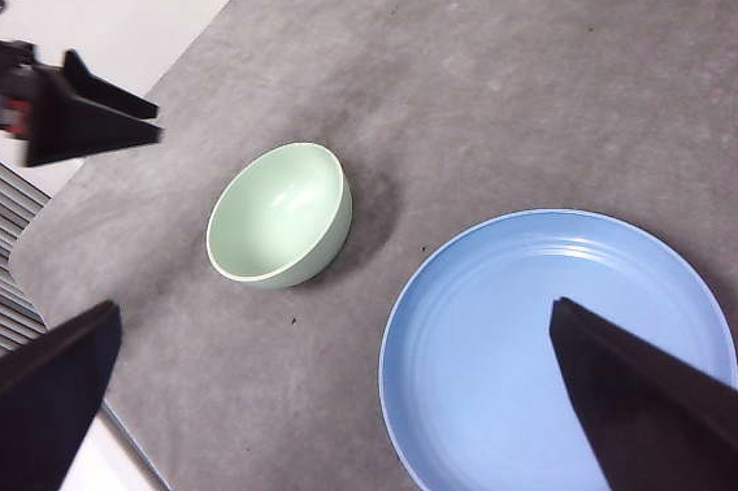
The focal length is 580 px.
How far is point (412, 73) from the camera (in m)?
0.582
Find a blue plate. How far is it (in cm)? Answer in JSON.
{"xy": [476, 407], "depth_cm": 36.3}
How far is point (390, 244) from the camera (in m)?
0.473
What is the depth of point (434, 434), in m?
0.362
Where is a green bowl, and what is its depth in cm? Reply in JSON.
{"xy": [279, 221], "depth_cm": 55.1}
